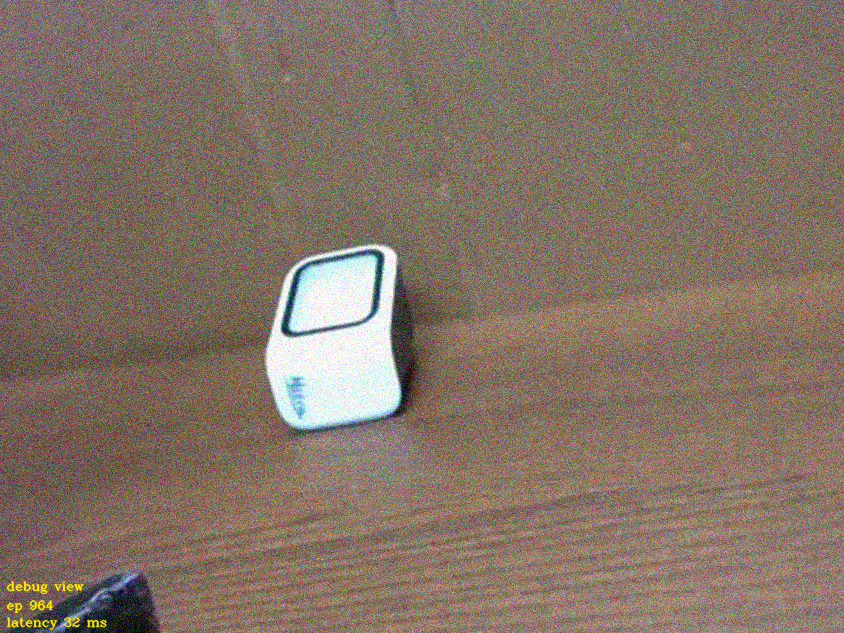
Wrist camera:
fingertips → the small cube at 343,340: 0.44 metres
